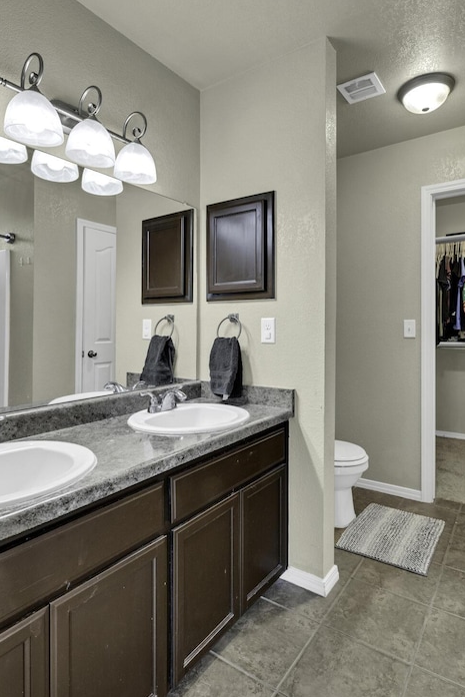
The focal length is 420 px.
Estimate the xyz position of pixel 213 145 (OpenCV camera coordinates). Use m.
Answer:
(-0.10, -1.12, 2.25)

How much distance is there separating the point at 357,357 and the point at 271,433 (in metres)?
1.48

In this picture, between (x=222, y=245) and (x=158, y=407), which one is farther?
(x=222, y=245)

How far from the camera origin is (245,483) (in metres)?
1.72

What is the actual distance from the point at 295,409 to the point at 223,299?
698 millimetres

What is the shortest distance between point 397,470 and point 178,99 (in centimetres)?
273

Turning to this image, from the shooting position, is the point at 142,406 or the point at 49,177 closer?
the point at 49,177

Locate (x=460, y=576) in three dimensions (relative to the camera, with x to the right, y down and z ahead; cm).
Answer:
(111, 110, 204)

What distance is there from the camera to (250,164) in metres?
2.10

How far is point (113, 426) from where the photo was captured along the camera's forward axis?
169 cm

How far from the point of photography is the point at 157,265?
2.16m

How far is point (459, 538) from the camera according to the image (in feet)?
7.80

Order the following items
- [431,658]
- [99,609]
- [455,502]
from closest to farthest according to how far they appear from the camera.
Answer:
[99,609] → [431,658] → [455,502]

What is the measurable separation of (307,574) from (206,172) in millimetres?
2112

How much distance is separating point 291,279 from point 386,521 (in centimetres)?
165

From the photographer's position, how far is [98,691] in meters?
1.16

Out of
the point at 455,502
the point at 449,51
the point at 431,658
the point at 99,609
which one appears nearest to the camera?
the point at 99,609

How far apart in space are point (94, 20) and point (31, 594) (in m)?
2.07

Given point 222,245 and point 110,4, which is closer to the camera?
point 110,4

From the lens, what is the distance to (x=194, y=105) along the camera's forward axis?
2.27m

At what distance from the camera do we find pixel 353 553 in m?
2.28

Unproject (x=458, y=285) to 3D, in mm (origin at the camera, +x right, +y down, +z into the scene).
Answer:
(2110, -596, 3775)

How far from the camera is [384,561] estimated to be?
2.19 m
